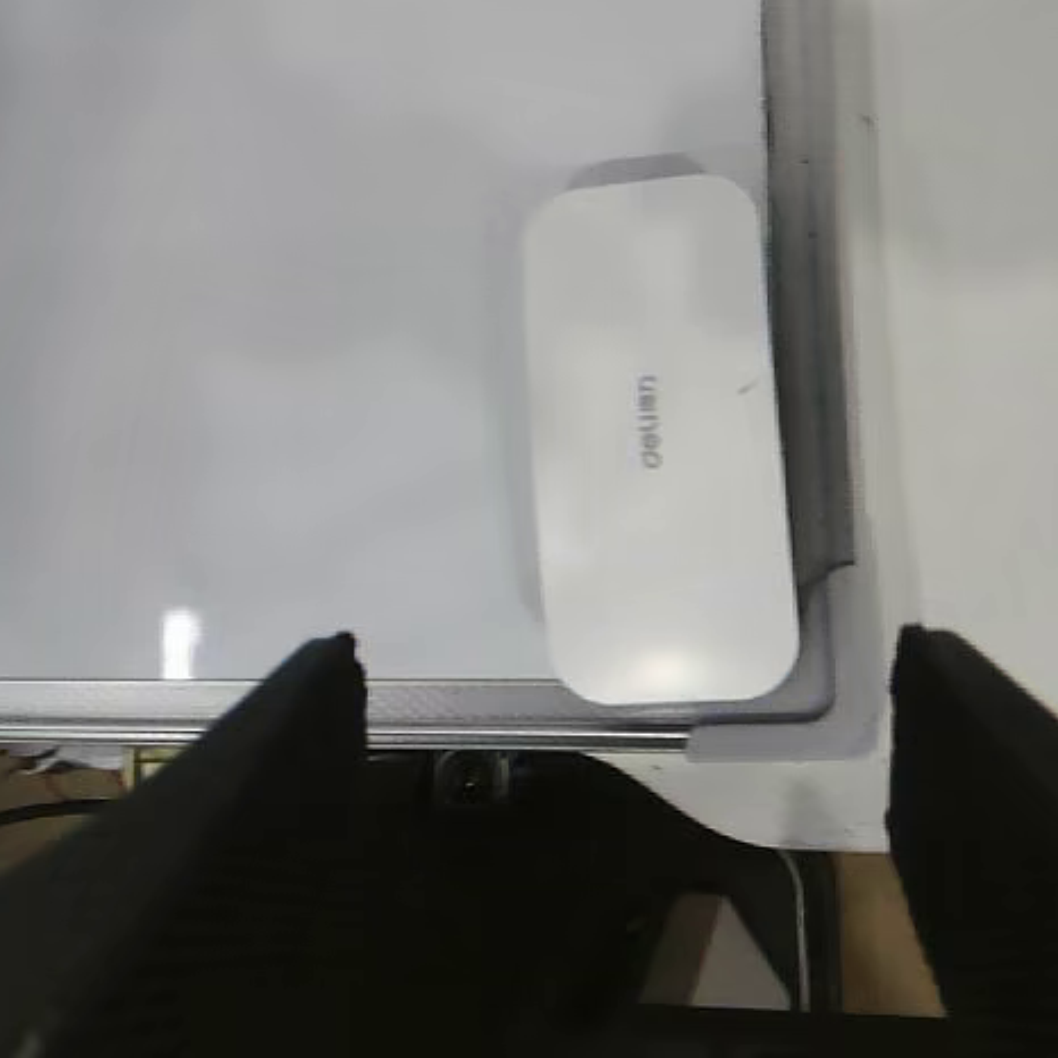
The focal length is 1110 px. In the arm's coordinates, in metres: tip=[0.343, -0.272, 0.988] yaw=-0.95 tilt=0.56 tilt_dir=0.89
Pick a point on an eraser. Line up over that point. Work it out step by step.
Eraser: at (657, 441)
Where the gripper would land: (712, 642)
Error right in the image ≈ -0.013 m
Error up in the image ≈ 0.050 m
Image right, in the arm's axes = (cos(yaw), sin(yaw)) = (cos(-0.95), sin(-0.95)) = (0.582, -0.813)
Image up, in the arm's axes = (-sin(yaw), cos(yaw)) = (0.813, 0.582)
Move = error right · image right + error up · image up = -0.013 · (0.582, -0.813) + 0.050 · (0.813, 0.582) = (0.033, 0.040) m
Goal = tip + move = (0.343, -0.272) + (0.033, 0.040) = (0.376, -0.232) m
Length of the move = √(0.033² + 0.040²) = 0.052 m
Lined up to begin with (within 0.02 m)? 0.052 ≥ 0.02, so no
